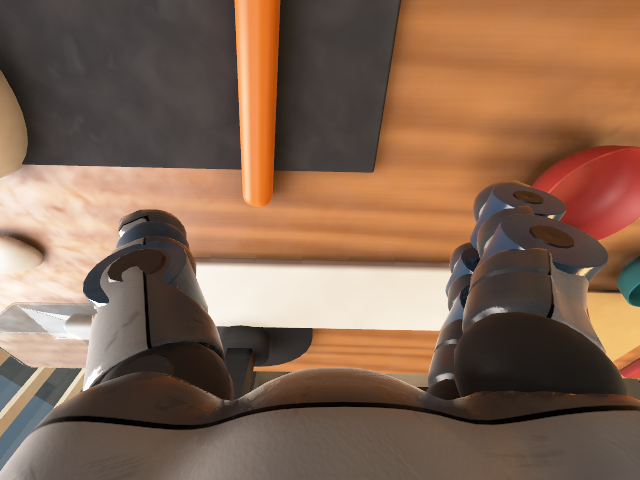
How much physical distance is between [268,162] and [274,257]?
16.3 centimetres

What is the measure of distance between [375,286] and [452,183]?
0.18m

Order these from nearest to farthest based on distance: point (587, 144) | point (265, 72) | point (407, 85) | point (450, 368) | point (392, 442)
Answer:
point (392, 442) → point (450, 368) → point (265, 72) → point (407, 85) → point (587, 144)

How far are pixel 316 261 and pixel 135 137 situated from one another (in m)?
0.26

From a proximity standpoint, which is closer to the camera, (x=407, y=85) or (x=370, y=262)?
(x=407, y=85)

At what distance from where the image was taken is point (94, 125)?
0.868 ft

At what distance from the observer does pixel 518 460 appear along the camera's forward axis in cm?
3.1

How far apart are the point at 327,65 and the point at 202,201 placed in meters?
0.22

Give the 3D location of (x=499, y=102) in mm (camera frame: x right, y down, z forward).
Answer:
(180, -138, 255)

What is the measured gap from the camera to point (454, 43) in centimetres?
22.7

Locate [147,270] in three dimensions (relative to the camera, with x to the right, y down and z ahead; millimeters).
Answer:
(-49, 9, 72)

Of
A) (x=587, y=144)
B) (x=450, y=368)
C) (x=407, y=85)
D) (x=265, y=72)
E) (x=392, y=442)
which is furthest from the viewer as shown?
(x=587, y=144)

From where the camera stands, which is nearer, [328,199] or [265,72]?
[265,72]

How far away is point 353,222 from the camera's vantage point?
34.7 cm

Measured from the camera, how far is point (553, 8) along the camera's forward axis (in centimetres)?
21.2

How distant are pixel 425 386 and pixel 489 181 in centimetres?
264.2

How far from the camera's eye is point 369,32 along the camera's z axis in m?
0.22

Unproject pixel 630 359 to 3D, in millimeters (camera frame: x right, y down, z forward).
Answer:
(694, 267, 569)

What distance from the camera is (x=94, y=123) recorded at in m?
0.26

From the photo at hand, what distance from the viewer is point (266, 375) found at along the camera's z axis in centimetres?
226.9

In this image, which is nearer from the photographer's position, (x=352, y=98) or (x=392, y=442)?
(x=392, y=442)

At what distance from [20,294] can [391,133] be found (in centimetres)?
66.4

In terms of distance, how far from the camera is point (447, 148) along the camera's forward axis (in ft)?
0.93
